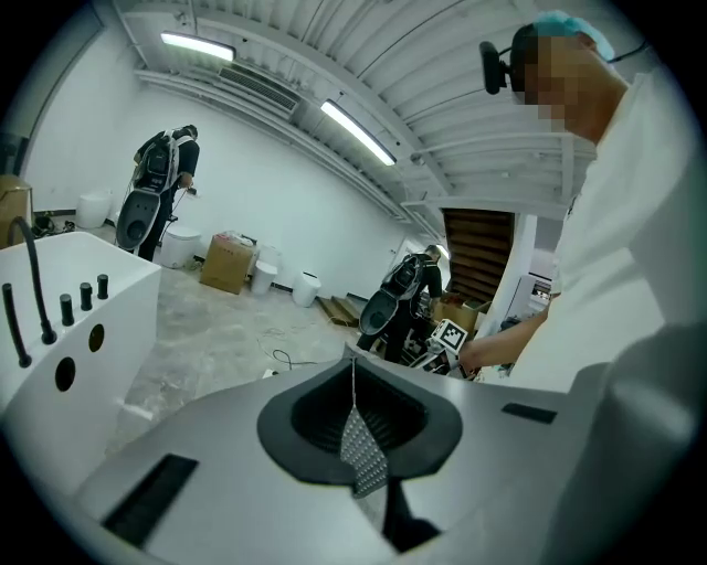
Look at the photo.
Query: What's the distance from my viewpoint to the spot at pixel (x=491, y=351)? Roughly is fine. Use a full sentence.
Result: Looking through the camera, the spot at pixel (x=491, y=351) is about 0.3 meters away.
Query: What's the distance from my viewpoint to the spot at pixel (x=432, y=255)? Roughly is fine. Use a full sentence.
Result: Looking through the camera, the spot at pixel (x=432, y=255) is about 1.9 meters away.
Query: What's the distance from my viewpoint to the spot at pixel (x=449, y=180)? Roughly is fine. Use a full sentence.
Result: Looking through the camera, the spot at pixel (x=449, y=180) is about 2.1 meters away.
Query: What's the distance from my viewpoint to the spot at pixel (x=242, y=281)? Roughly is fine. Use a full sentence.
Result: Looking through the camera, the spot at pixel (x=242, y=281) is about 2.0 meters away.
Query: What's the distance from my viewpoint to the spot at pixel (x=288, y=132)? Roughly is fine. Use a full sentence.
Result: Looking through the camera, the spot at pixel (x=288, y=132) is about 2.0 meters away.
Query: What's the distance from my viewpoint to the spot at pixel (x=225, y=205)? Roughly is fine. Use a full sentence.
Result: Looking through the camera, the spot at pixel (x=225, y=205) is about 2.2 meters away.
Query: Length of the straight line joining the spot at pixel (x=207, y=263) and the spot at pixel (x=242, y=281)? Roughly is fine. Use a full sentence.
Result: The segment joining the spot at pixel (x=207, y=263) and the spot at pixel (x=242, y=281) has a length of 0.5 meters.
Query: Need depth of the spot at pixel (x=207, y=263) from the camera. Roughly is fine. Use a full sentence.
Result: The spot at pixel (x=207, y=263) lies at roughly 1.7 meters from the camera.
